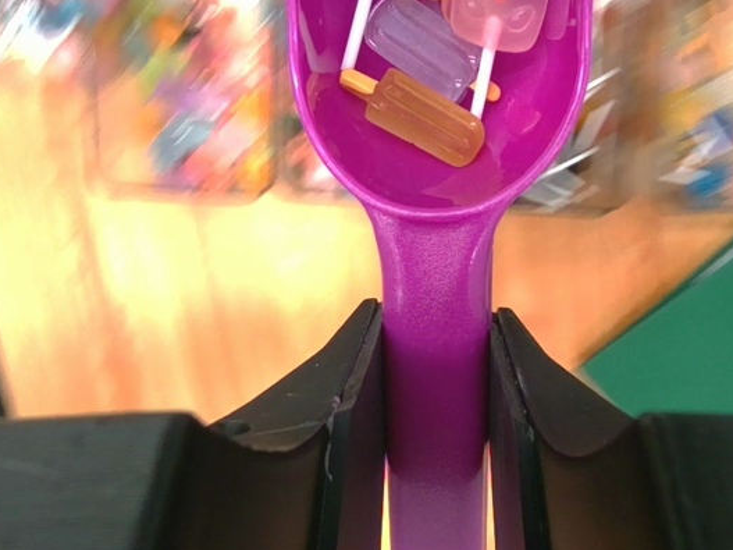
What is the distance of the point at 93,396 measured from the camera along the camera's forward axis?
36.4cm

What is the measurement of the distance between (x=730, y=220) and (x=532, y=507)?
0.32 m

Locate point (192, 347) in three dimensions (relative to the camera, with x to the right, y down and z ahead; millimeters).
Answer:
(-96, 40, 354)

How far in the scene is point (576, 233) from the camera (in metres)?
0.32

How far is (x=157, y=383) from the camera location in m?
0.36

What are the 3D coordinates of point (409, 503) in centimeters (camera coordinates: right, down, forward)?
(0.9, 4.7, 12.5)

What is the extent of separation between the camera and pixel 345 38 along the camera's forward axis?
119 millimetres

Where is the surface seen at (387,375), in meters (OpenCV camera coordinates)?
(0.005, 0.020, 0.122)

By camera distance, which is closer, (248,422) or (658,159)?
(248,422)

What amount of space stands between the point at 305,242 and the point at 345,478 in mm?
266

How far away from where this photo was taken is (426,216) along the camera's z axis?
4.21 inches

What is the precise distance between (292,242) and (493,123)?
0.23 m

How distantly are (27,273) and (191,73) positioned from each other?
14.3 cm

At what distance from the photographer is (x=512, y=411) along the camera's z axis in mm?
83

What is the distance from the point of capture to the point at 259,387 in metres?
0.36

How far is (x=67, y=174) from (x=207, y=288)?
9.4 cm

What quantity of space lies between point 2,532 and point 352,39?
0.10m

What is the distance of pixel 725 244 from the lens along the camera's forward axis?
317 millimetres

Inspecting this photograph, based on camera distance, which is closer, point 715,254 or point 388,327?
point 388,327

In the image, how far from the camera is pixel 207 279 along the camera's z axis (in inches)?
13.57

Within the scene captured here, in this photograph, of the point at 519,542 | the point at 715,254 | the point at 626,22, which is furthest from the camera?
the point at 715,254

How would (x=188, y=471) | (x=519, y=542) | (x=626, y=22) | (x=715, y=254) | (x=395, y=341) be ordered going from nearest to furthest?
(x=188, y=471) < (x=519, y=542) < (x=395, y=341) < (x=626, y=22) < (x=715, y=254)

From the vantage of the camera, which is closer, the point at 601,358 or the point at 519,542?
the point at 519,542
